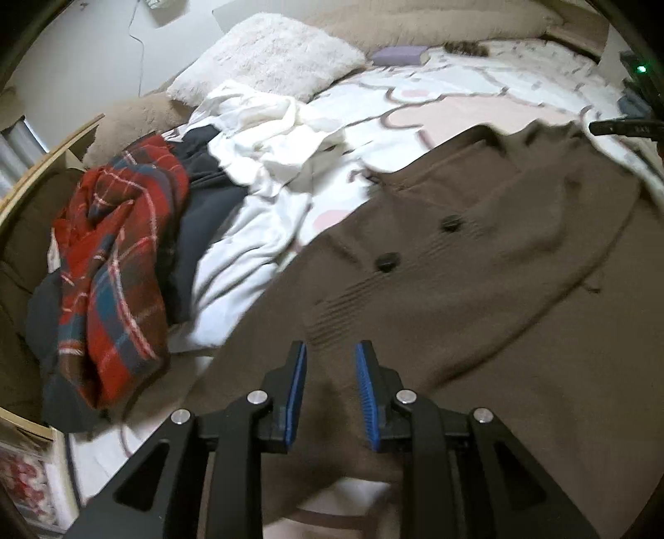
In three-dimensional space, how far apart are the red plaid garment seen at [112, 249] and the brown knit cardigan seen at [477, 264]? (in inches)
Roughly 10.9 in
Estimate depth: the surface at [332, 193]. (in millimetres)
Roughly 259 mm
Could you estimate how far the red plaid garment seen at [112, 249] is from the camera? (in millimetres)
Roughly 155 mm
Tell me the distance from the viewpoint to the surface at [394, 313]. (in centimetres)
Roughly 15.1 cm
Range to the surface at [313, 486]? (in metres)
Roughly 0.120 m
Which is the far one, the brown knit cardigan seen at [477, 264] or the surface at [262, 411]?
The brown knit cardigan seen at [477, 264]
